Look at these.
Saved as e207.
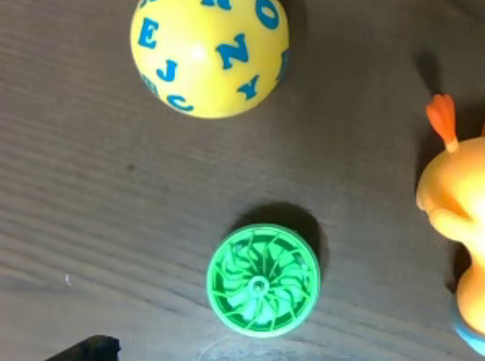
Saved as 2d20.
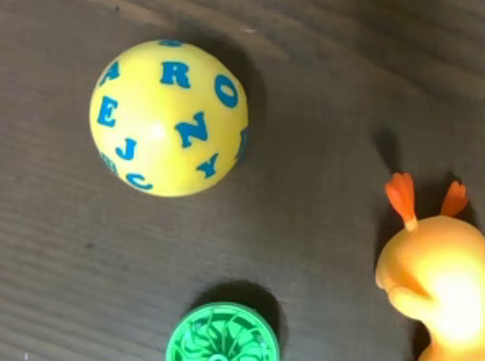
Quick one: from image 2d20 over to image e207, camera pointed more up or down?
down
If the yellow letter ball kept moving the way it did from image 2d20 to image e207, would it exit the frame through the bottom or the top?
the top
